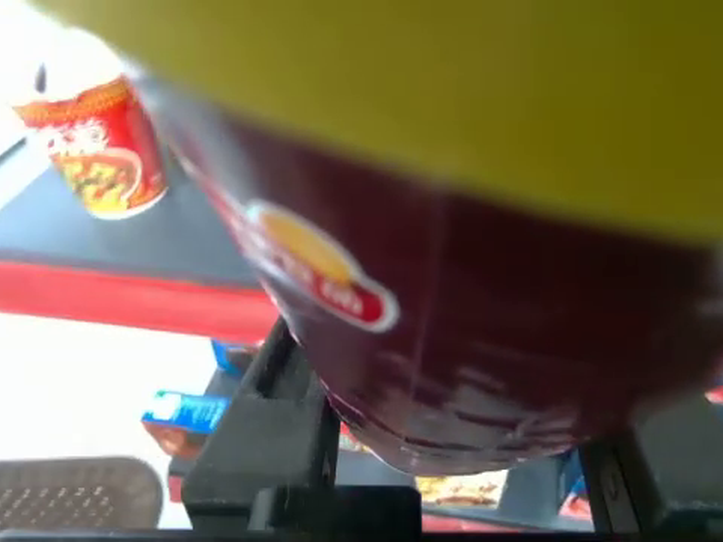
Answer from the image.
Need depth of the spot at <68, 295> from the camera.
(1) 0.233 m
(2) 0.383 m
2
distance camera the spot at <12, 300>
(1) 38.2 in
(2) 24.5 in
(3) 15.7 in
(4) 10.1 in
3
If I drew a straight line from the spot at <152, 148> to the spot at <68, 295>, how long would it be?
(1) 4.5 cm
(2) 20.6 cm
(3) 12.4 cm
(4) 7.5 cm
3
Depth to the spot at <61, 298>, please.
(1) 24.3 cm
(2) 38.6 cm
2
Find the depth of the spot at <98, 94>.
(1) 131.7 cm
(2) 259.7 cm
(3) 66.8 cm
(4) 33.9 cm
4
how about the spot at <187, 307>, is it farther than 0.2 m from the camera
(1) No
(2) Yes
2
